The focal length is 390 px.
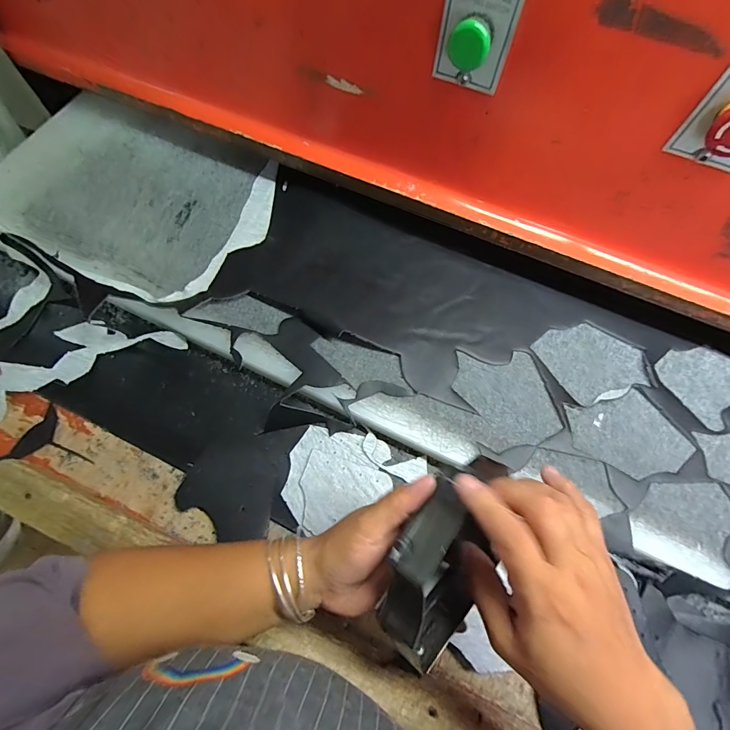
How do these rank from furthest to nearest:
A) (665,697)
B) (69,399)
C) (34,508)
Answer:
(69,399) > (34,508) > (665,697)

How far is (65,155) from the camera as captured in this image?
54.6 centimetres

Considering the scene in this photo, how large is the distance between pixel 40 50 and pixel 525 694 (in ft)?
3.196

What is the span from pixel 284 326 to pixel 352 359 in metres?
0.094

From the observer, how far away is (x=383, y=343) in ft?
1.544

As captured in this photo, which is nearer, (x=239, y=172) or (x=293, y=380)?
(x=293, y=380)

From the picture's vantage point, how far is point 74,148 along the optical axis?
562 millimetres

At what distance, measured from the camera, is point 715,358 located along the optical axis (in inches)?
18.93

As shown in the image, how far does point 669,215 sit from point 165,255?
1.896ft

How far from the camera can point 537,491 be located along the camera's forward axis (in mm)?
239

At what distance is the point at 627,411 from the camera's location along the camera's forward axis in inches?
17.80

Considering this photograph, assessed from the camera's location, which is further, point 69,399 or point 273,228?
point 273,228

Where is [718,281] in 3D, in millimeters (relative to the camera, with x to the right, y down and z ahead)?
(385, -91, 423)

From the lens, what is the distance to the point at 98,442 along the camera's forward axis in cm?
43.2

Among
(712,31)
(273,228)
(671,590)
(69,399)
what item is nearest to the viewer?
(712,31)

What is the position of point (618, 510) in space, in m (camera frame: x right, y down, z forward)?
(0.268, 0.154, 0.410)

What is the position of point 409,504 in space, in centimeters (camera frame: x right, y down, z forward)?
(3.1, 9.8, 27.3)

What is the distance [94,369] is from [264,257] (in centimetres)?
25.1

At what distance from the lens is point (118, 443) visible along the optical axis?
433mm

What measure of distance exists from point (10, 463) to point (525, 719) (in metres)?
0.551

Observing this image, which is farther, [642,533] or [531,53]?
[642,533]

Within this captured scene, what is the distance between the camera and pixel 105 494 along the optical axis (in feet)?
1.347

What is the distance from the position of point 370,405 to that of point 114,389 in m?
0.312
